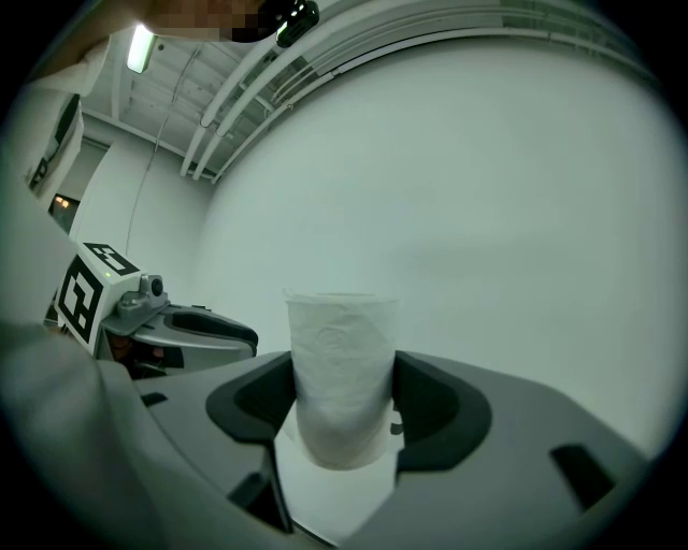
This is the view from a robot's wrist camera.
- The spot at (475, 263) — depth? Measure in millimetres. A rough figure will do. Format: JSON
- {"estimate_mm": 237}
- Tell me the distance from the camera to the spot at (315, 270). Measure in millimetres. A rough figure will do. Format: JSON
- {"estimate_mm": 421}
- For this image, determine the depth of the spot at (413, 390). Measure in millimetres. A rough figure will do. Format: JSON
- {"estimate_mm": 81}
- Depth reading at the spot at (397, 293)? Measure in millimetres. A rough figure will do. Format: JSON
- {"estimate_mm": 302}
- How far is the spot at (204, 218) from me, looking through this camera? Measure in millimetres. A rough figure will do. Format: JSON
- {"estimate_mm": 1559}
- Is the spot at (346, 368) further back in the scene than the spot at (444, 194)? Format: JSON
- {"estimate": false}
